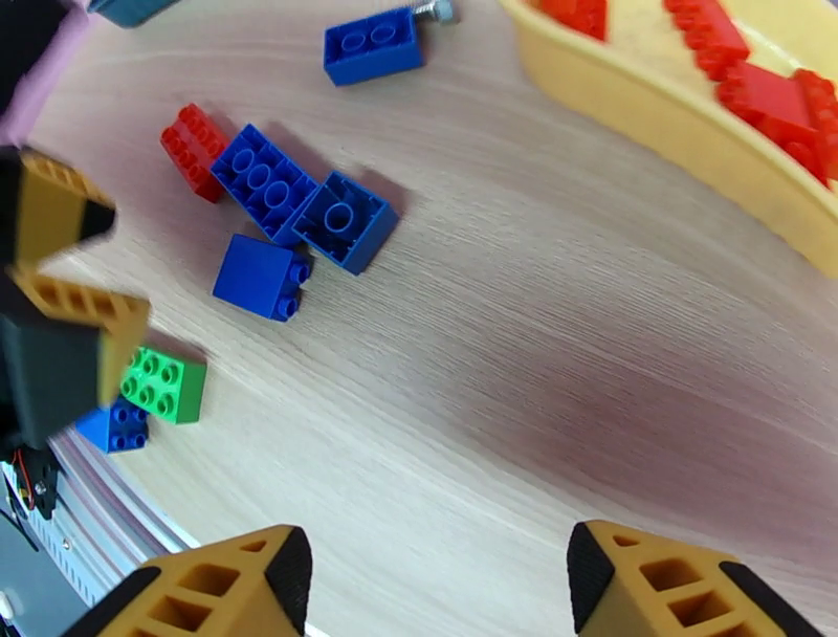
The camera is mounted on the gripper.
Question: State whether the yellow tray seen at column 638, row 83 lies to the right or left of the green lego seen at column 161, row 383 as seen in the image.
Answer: right

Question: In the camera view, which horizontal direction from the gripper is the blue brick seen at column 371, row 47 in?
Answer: left

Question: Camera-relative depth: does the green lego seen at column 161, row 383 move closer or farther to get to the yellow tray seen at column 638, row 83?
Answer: closer

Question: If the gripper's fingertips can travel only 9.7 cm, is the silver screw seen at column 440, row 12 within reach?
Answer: nope

